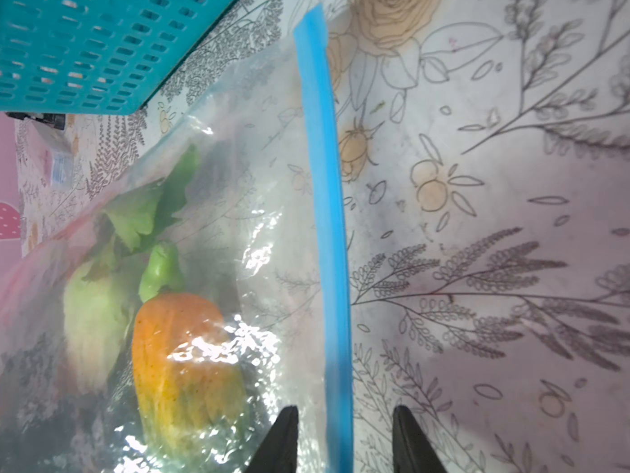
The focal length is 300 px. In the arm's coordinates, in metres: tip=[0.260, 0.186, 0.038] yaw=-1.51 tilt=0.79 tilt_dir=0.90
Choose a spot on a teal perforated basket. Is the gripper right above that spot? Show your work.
Teal perforated basket: at (18, 51)
Spot straight below the gripper: (384, 393)
Error right in the image: about -0.155 m
Error up in the image: about 0.145 m
Image right, in the arm's axes = (cos(yaw), sin(yaw)) = (cos(-1.51), sin(-1.51)) = (0.061, -0.998)
Image up, in the arm's axes = (-sin(yaw), cos(yaw)) = (0.998, 0.061)
Move = error right * image right + error up * image up = -0.155 * (0.061, -0.998) + 0.145 * (0.998, 0.061) = (0.135, 0.164) m
Goal = tip + move = (0.260, 0.186) + (0.135, 0.164) = (0.395, 0.350) m
Length of the move = sqrt(0.135^2 + 0.164^2) = 0.212 m
Lined up (within 0.02 m)? 0.212 >= 0.02, so no
